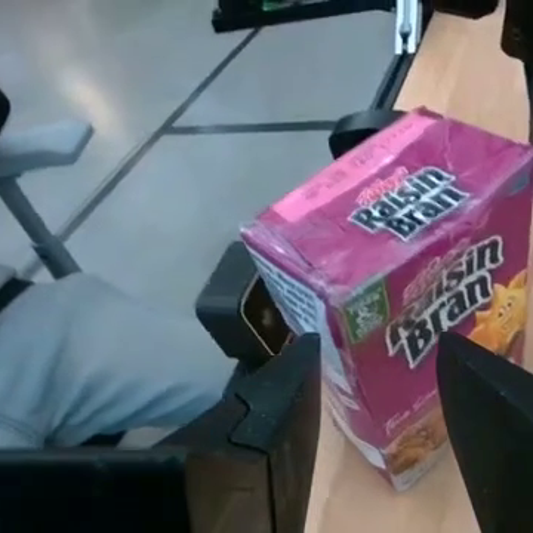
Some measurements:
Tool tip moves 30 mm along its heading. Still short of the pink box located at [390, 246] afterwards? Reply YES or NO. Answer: NO
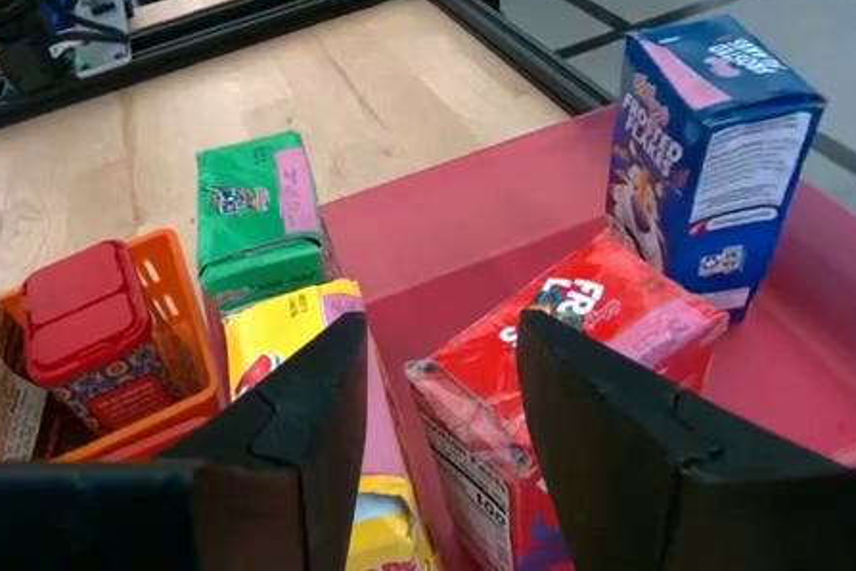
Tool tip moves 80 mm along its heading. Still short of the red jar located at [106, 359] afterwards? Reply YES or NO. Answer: YES
